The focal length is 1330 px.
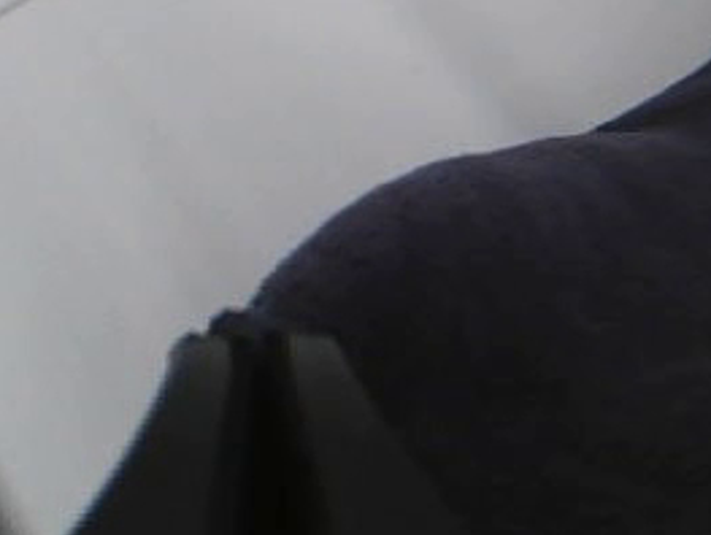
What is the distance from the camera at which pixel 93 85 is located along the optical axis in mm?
548

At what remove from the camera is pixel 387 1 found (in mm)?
555

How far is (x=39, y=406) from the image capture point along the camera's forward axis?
1.654ft

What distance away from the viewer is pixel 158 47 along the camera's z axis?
1.813 feet

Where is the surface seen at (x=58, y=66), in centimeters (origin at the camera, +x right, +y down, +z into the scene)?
(-12.6, -8.4, 55.2)

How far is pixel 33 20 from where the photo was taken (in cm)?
55.9

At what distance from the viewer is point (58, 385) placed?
50.7cm

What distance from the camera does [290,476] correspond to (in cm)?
9.8

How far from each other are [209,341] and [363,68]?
43.9 centimetres

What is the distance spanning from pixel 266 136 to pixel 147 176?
0.051 m

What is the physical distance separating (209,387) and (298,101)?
444 millimetres

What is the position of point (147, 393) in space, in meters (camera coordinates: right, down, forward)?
(-0.078, 0.047, 0.505)

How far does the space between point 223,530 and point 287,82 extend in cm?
46.6

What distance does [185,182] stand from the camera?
1.745 feet

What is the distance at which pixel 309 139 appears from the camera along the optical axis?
0.536 m

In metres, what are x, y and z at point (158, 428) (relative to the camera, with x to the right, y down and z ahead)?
(-0.014, 0.012, 0.099)
